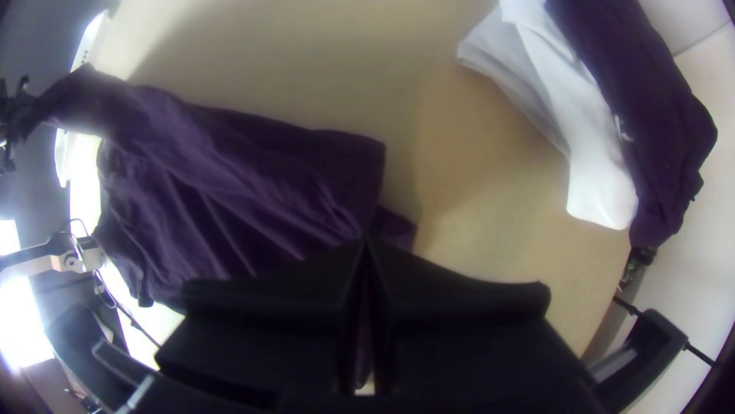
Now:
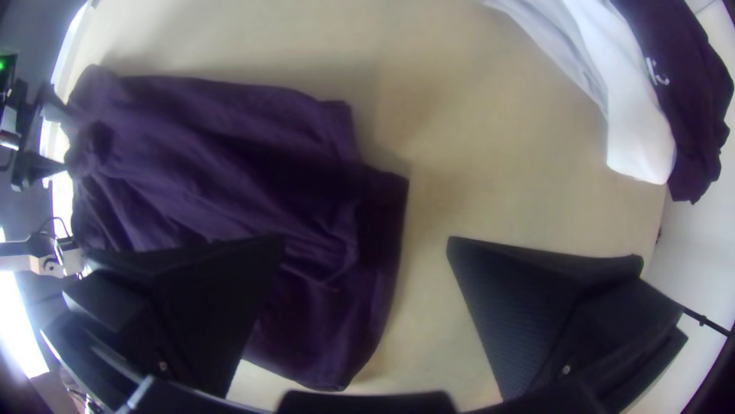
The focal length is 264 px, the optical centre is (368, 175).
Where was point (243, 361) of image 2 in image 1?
hidden
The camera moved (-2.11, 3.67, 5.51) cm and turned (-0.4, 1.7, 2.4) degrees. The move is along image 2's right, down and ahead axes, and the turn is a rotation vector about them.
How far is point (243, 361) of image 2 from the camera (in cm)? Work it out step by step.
Match in image 1: hidden, so can't triangulate
Depth by eye ≈ 22.2 cm
